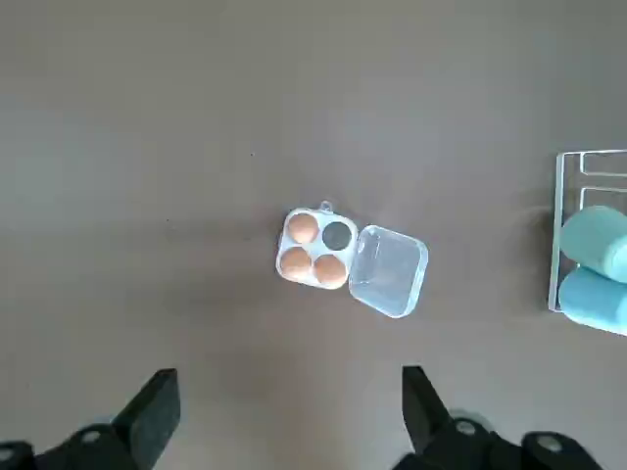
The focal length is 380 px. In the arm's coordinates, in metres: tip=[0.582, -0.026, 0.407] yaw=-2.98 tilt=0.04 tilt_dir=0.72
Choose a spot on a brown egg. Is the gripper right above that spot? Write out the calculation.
Brown egg: at (304, 229)
Where the gripper would land: (319, 239)
Error right in the picture ≈ -0.020 m
Error up in the picture ≈ 0.015 m
Picture right, in the arm's axes = (cos(yaw), sin(yaw)) = (cos(-2.98), sin(-2.98)) = (-0.987, -0.161)
Picture up, in the arm's axes = (-sin(yaw), cos(yaw)) = (0.161, -0.987)
Move = error right × picture right + error up × picture up = -0.020 × (-0.987, -0.161) + 0.015 × (0.161, -0.987) = (0.022, -0.012) m
Goal = tip + move = (0.582, -0.026) + (0.022, -0.012) = (0.604, -0.038) m
Length of the move = √(0.022² + (-0.012)²) = 0.025 m
Lined up (within 0.02 m)? 0.025 ≥ 0.02, so no
